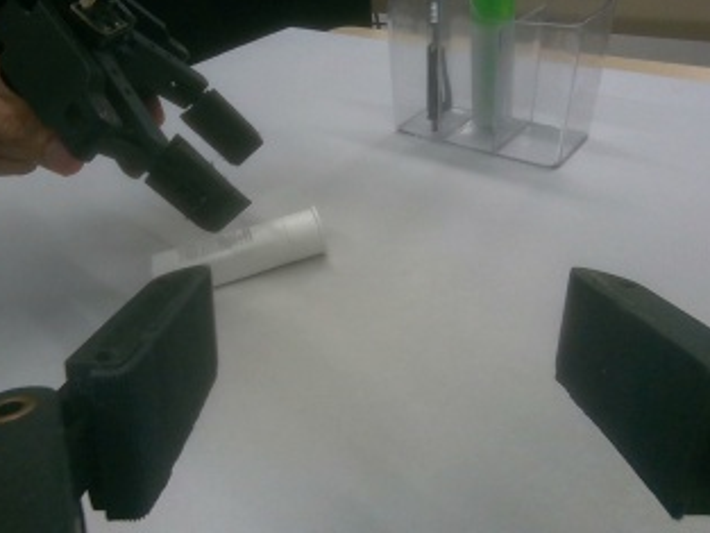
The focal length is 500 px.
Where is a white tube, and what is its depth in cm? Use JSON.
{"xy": [284, 241], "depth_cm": 25.3}
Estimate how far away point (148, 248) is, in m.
0.30
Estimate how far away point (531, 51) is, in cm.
27.7
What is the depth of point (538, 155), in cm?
31.2
